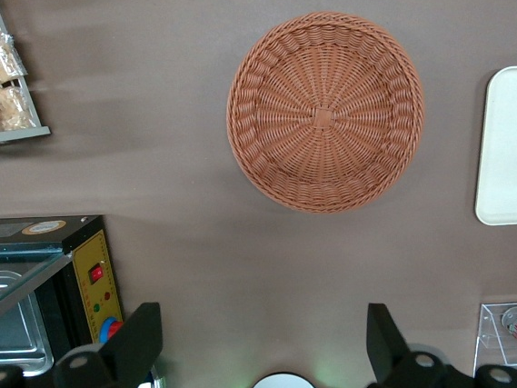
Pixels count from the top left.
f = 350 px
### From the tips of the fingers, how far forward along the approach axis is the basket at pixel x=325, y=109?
421 millimetres

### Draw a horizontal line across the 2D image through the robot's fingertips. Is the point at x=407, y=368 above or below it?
below

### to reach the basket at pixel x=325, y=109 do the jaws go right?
yep

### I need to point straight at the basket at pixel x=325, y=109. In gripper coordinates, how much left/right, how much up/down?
66 millimetres right, then 122 millimetres up

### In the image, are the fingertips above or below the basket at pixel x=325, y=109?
below

